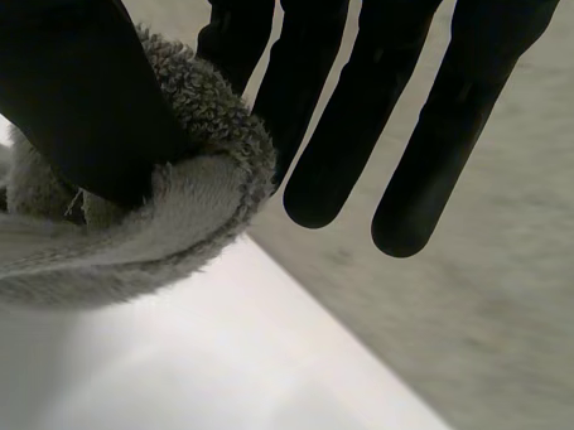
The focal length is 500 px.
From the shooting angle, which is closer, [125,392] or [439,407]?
[125,392]

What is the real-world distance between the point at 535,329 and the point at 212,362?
16.55 inches

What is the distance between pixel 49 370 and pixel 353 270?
18.06 inches

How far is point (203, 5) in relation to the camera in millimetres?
732

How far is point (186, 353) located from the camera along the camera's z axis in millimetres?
409

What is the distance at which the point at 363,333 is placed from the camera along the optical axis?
69.4 centimetres

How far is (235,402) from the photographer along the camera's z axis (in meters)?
0.399

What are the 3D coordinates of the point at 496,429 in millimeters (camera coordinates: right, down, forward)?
(271, 279, 650)

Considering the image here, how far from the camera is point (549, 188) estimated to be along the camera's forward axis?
23.87 inches

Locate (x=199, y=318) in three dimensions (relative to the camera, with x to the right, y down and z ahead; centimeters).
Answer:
(-8.3, 9.9, 46.5)

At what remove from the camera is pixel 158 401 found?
34.6 centimetres

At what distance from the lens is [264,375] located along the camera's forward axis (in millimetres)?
458

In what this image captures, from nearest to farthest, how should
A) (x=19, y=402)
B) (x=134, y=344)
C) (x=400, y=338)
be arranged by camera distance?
(x=19, y=402) → (x=134, y=344) → (x=400, y=338)

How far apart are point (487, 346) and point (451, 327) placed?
0.049 metres

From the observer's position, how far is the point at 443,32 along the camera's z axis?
24.68 inches

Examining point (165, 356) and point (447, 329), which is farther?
point (447, 329)

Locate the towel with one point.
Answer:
[207,151]

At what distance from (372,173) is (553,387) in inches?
13.64
